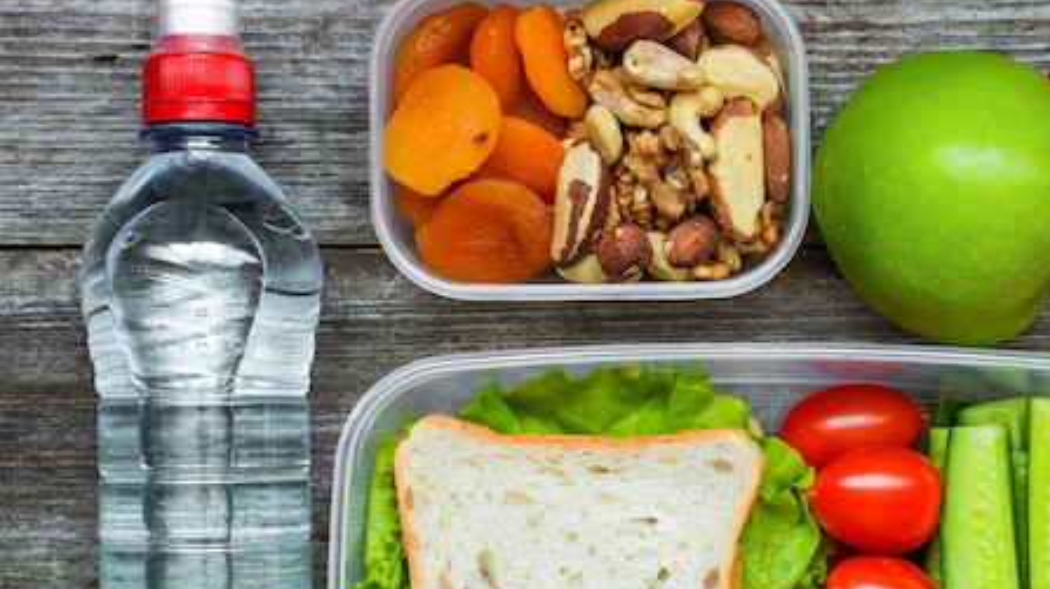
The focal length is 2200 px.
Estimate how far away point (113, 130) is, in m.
0.580
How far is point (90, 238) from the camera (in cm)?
57.3
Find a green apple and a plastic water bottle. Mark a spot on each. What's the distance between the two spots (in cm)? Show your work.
Green apple: pixel (957, 193), depth ≈ 53.3 cm
Plastic water bottle: pixel (203, 501), depth ≈ 57.3 cm
Difference in the image plane ≈ 20.6 cm
Depth difference = 57.3 - 53.3 = 4.0 cm
Distance = √(difference in the image plane² + depth difference²) = √(20.6² + 4.0²) = 21.0 cm
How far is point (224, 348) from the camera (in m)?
0.568
